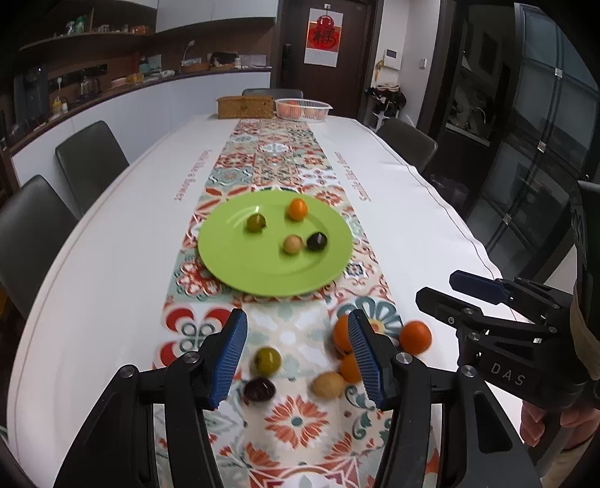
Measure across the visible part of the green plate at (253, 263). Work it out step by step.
Real span ≈ 21.4 cm
Opposite edges: (197, 243), (352, 243)
Apparent span = 352 - 197 = 155 px
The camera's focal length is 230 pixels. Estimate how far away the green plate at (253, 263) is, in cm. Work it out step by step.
Distance = focal length × real span / apparent span = 230 × 21.4 / 155 = 31.8 cm
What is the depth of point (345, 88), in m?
1.912
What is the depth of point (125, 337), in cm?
20.3
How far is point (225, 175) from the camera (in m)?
0.472
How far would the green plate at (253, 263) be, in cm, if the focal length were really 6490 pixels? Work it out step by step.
Distance = focal length × real span / apparent span = 6490 × 21.4 / 155 = 896.0 cm
